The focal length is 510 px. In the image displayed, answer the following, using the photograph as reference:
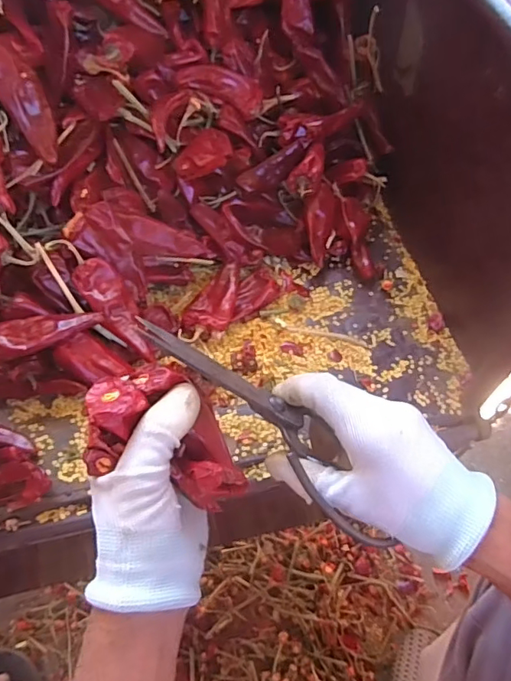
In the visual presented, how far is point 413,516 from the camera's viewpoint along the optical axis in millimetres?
283

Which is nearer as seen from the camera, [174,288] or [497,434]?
[174,288]

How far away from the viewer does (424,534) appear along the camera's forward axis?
28.4 cm

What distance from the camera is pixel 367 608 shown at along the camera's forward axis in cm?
71.5

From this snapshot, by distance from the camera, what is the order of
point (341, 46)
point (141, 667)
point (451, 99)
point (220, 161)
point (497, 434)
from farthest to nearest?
point (497, 434), point (341, 46), point (220, 161), point (451, 99), point (141, 667)

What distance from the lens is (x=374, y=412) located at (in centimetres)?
28.8

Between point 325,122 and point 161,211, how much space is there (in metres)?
0.169

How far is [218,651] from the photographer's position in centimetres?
66.5

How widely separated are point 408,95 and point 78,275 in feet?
1.052

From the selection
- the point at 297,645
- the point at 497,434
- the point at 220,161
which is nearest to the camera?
the point at 220,161

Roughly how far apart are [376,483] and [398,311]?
0.691ft

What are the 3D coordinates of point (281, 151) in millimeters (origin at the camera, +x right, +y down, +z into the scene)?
(25, -170, 474)

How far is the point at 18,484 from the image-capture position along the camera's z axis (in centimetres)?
35.7

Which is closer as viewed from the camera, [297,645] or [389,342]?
[389,342]

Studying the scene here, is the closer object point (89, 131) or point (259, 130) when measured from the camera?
point (89, 131)

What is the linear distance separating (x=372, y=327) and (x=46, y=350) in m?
0.267

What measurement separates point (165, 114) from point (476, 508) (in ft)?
1.211

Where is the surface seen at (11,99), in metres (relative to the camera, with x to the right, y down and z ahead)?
(-0.176, -0.173, 0.388)

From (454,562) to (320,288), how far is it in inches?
10.33

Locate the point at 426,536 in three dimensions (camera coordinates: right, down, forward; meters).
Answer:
(0.098, 0.113, 0.284)

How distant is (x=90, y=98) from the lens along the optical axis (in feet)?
1.436

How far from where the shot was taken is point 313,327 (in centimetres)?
44.5

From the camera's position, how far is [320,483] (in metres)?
0.294
